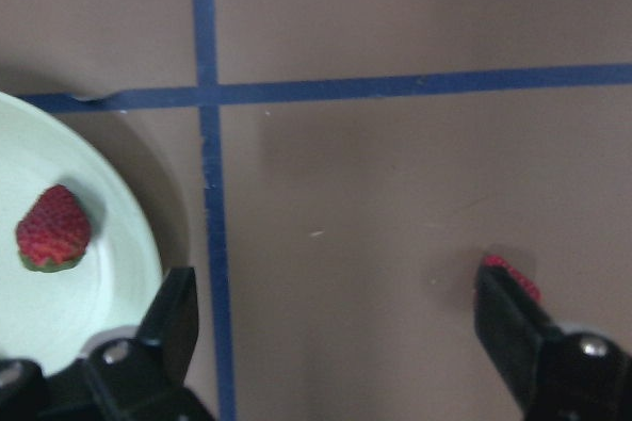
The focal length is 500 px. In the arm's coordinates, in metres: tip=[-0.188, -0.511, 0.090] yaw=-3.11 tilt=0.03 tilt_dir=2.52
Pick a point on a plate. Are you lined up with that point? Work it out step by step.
Plate: pixel (12, 151)
Spot straight below the gripper: (322, 200)
Offset right in the picture ≈ -0.144 m
Offset up in the picture ≈ 0.030 m
Picture right, in the arm's axes = (cos(yaw), sin(yaw)) = (cos(-3.11), sin(-3.11)) = (-1.000, -0.032)
Picture up, in the arm's axes = (-sin(yaw), cos(yaw)) = (0.032, -1.000)
Move = offset right * picture right + offset up * picture up = -0.144 * (-1.000, -0.032) + 0.030 * (0.032, -1.000) = (0.145, -0.025) m
Goal = tip + move = (-0.188, -0.511) + (0.145, -0.025) = (-0.043, -0.536) m
Distance to move = sqrt(0.145^2 + (-0.025)^2) = 0.147 m
Lined up (within 0.02 m)? 0.147 >= 0.02, so no
